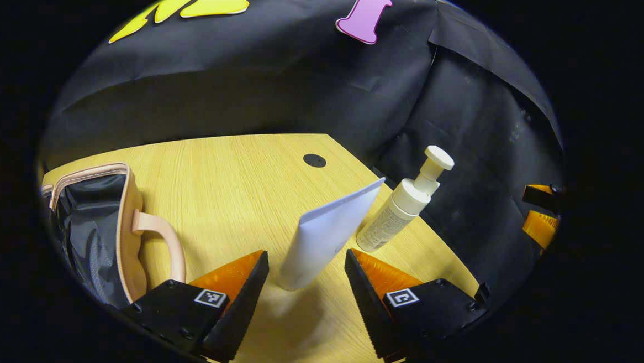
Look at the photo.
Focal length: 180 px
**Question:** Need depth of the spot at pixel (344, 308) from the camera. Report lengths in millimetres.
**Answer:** 155 mm

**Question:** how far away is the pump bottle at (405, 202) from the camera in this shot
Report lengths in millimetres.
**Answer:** 169 mm

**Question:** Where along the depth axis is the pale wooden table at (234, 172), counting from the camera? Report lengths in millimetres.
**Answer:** 272 mm

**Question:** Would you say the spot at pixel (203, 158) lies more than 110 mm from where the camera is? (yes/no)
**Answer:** yes

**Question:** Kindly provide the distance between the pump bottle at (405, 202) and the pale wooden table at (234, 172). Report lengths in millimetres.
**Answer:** 262 mm

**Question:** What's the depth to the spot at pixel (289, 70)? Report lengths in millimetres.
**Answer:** 287 mm

